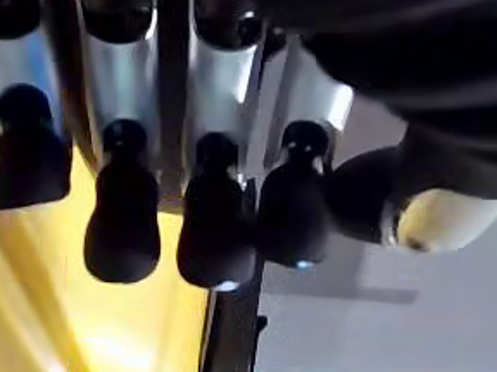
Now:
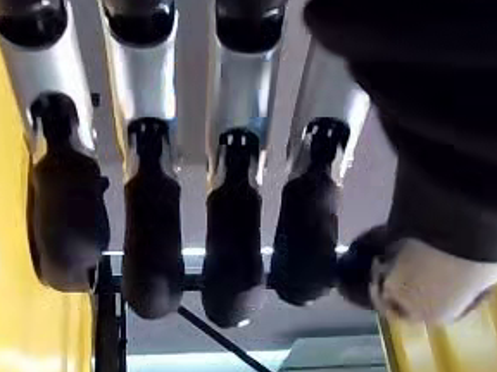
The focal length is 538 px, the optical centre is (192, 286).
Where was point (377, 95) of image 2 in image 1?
on the gripper
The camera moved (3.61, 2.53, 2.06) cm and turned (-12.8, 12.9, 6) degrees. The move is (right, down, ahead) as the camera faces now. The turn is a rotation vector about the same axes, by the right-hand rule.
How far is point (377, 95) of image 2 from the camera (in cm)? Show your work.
In image 1: it moves with the camera, so can't triangulate
Depth: about 6.6 cm
